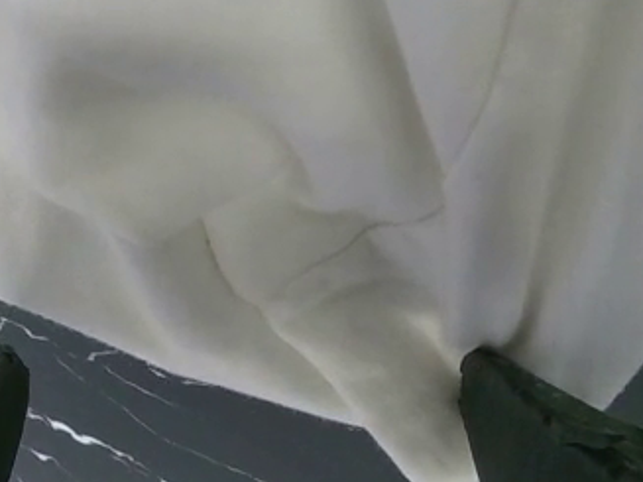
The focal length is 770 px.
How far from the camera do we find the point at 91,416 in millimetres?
254

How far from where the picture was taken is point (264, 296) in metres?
0.140

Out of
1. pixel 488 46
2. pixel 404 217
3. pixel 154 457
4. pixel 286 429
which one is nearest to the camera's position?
pixel 488 46

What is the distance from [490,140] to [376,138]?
0.016 m

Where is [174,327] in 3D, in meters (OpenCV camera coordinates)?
(-0.028, 0.016, 0.142)

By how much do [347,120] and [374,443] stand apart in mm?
101

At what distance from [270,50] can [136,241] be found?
4.3cm

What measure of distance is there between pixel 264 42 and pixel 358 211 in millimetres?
31

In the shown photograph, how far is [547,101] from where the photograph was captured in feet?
0.346

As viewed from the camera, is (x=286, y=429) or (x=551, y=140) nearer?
(x=551, y=140)

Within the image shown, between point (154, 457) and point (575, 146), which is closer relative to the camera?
point (575, 146)

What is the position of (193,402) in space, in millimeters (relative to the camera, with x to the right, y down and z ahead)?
(-37, 46, 215)

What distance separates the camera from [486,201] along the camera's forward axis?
0.116 m

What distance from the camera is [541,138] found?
10.8 centimetres

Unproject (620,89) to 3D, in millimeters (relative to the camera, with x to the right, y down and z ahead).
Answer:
(37, -19, 101)

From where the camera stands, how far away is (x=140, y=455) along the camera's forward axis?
0.256 m

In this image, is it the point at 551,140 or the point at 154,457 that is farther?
the point at 154,457

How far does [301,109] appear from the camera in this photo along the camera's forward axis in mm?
116

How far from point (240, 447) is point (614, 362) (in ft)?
0.408

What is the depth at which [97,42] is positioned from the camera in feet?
0.380

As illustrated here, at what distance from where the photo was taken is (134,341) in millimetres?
147

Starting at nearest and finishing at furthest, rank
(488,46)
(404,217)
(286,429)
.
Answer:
(488,46)
(404,217)
(286,429)

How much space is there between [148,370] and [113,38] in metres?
0.122
